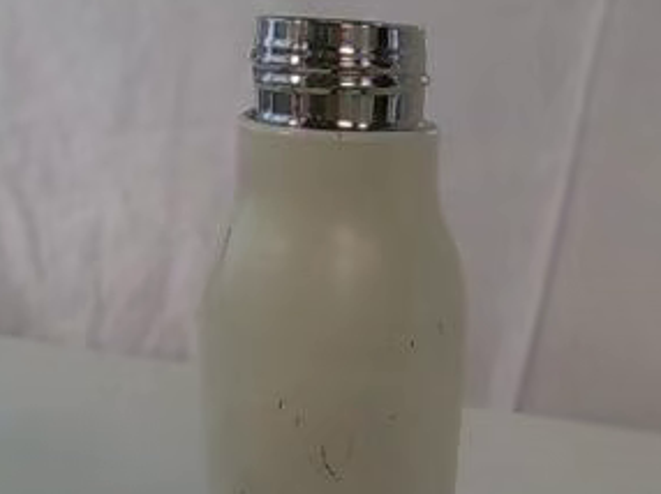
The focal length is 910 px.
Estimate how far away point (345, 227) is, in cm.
19.9
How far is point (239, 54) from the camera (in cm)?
58.8
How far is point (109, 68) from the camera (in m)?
0.610
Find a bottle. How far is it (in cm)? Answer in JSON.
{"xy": [333, 301], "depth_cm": 20.0}
